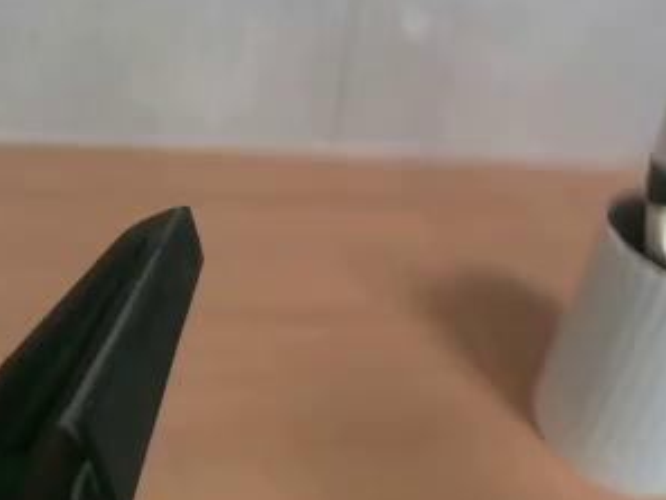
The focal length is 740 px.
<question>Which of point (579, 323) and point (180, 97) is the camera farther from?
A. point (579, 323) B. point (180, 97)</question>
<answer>B</answer>
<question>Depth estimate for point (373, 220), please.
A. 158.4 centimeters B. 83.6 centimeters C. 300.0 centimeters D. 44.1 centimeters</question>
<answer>B</answer>
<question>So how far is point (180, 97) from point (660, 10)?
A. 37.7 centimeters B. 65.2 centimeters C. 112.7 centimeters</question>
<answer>B</answer>
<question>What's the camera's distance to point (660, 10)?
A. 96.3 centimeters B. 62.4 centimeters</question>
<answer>A</answer>
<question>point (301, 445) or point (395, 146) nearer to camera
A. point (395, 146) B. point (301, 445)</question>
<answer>B</answer>
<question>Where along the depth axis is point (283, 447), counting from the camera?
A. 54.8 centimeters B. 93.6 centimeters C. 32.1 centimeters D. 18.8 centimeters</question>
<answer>A</answer>
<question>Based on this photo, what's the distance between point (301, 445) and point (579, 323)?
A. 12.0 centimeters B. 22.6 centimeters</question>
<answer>B</answer>
